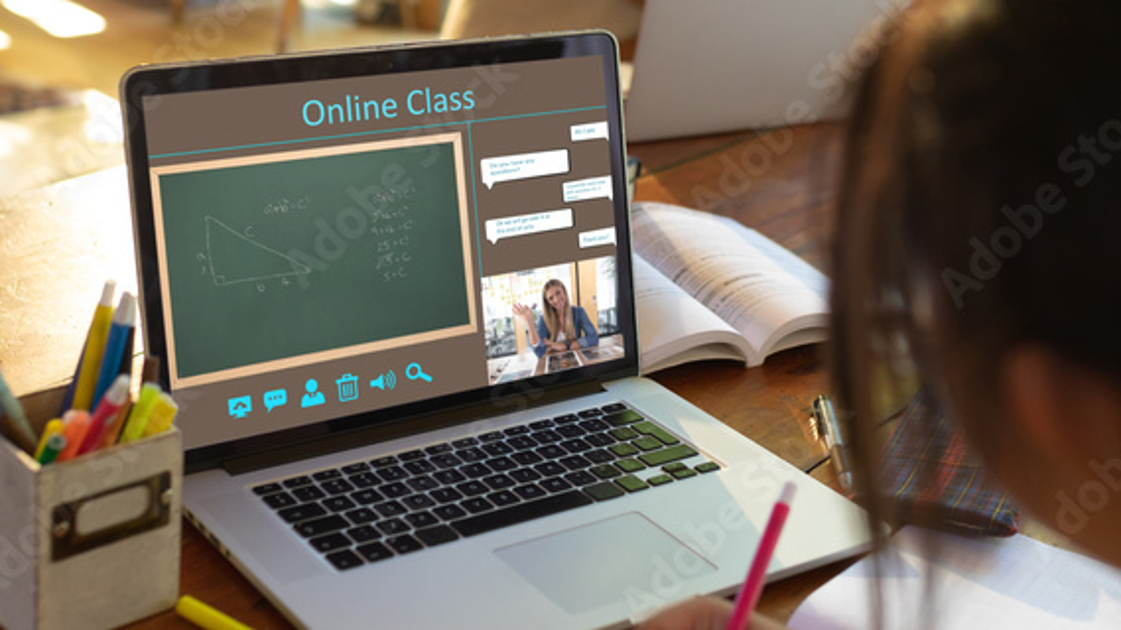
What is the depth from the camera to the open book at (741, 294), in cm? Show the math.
Opposite edges: (654, 201), (799, 345)
Real span parallel to the image plane ≈ 16.3 cm
Span in pixels = sqrt((799 - 654)^2 + (345 - 201)^2) = 204 px
Focal length ≈ 1550 px
Depth = focal length * real span / span in pixels = 1550 * 16.3 / 204 = 123.8 cm
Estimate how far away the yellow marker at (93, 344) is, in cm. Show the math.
Opposite edges: (116, 283), (77, 409)
Real span parallel to the image plane ≈ 6.8 cm
Span in pixels = sqrt((116 - 77)^2 + (409 - 283)^2) = 132 px
Depth = focal length * real span / span in pixels = 1550 * 6.8 / 132 = 79.8 cm
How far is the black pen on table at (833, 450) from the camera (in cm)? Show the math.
Opposite edges: (819, 394), (844, 492)
Real span parallel to the image plane ≈ 7.0 cm
Span in pixels = sqrt((844 - 819)^2 + (492 - 394)^2) = 101 px
Depth = focal length * real span / span in pixels = 1550 * 7.0 / 101 = 107.4 cm
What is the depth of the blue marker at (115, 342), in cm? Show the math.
Opposite edges: (123, 291), (94, 407)
Real span parallel to the image plane ≈ 6.1 cm
Span in pixels = sqrt((123 - 94)^2 + (407 - 291)^2) = 120 px
Depth = focal length * real span / span in pixels = 1550 * 6.1 / 120 = 78.8 cm
